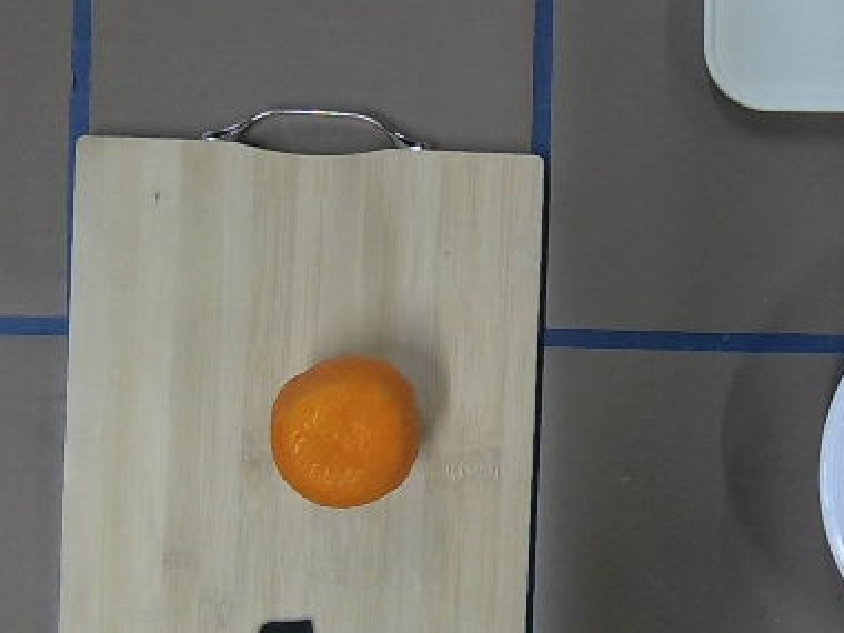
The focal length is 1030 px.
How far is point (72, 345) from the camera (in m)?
0.537
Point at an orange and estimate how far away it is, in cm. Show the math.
Location: (345, 425)
Endpoints: (346, 356), (346, 507)
Span in the image = 507 − 356 = 151 px
Actual span ≈ 7.1 cm
Depth = focal length × actual span / span in the image = 1030 × 7.1 / 151 = 48.4 cm
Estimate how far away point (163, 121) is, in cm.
54.0
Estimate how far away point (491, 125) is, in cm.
54.2
